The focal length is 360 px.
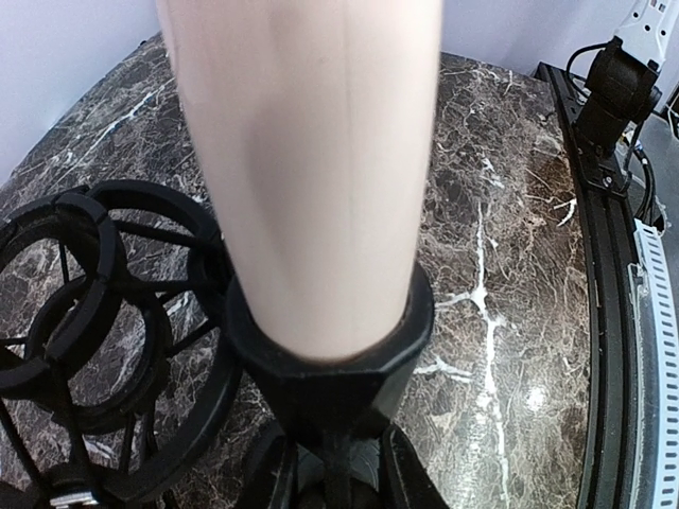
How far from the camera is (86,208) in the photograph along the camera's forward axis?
8.4 cm

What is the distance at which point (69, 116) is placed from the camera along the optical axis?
421mm

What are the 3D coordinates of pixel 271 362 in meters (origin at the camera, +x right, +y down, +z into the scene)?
(-0.011, 0.019, 0.063)

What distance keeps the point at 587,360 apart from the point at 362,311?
289 mm

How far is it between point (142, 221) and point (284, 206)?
32.0cm

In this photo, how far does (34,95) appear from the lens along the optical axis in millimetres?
380

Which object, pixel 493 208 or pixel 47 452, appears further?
pixel 493 208

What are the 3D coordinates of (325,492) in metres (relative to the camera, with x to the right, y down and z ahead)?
(-0.001, 0.050, 0.065)

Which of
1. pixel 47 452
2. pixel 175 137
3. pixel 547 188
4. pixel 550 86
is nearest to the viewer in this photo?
pixel 47 452

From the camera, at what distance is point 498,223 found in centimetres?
31.4

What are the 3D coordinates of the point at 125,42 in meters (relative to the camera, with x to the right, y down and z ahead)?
(-0.380, -0.395, 0.521)

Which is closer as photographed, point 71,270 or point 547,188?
point 71,270

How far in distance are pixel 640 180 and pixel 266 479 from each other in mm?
530

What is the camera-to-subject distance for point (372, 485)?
6.6cm

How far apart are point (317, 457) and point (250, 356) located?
0.034 meters

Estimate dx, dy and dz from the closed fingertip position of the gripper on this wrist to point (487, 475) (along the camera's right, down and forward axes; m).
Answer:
(0.105, 0.097, 0.111)

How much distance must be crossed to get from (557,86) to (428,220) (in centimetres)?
39.5

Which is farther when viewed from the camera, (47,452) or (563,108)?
(563,108)

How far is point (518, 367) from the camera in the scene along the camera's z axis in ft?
0.799

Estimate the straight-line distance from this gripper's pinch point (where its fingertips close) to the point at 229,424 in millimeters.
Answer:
162

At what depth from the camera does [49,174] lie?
0.354m

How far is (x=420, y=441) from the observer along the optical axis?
0.219 metres

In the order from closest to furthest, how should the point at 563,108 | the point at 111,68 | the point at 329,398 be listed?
the point at 329,398, the point at 563,108, the point at 111,68

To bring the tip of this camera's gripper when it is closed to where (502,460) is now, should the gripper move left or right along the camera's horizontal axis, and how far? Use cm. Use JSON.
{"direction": "right", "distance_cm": 11.7}

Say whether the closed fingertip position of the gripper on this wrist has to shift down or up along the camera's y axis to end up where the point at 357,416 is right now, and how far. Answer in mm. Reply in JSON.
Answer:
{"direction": "up", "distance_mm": 22}

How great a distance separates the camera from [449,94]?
423mm

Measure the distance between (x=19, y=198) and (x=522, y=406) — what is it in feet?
1.872
